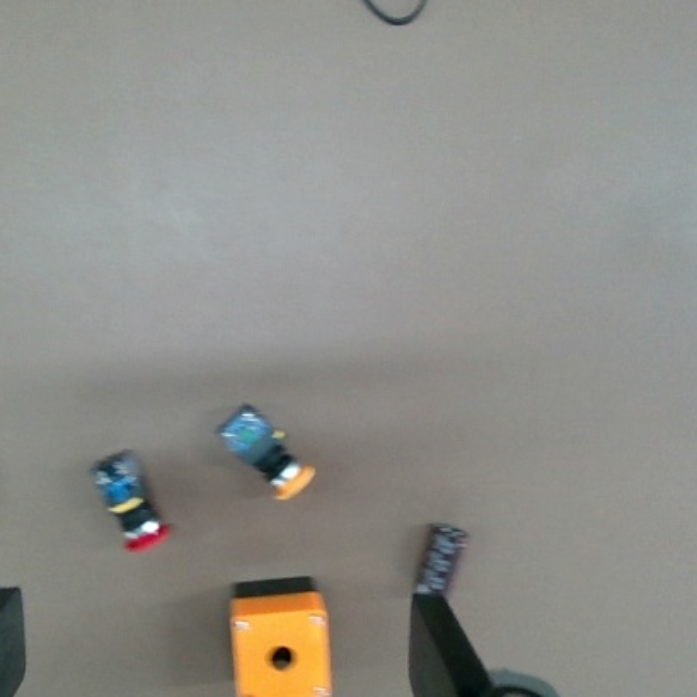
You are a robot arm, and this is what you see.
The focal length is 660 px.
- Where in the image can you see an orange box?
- x=280, y=648
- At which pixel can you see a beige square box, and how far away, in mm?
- not found
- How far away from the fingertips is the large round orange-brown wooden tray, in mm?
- large round orange-brown wooden tray not found
